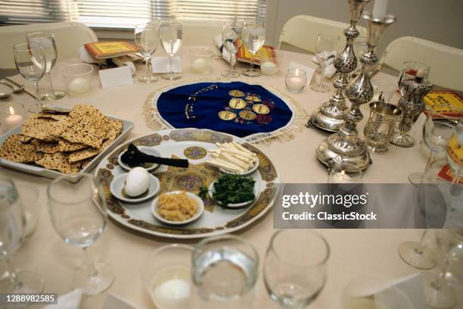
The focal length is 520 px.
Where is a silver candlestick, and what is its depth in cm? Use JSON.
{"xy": [356, 98], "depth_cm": 103.7}
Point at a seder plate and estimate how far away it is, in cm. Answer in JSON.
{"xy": [189, 183], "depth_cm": 100.1}
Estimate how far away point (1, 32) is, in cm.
148.0
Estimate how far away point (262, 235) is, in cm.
90.6
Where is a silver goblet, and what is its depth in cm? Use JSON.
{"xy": [410, 109], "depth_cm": 114.5}
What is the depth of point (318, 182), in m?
1.036
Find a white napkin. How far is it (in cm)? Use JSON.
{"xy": [115, 60], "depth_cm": 144.9}
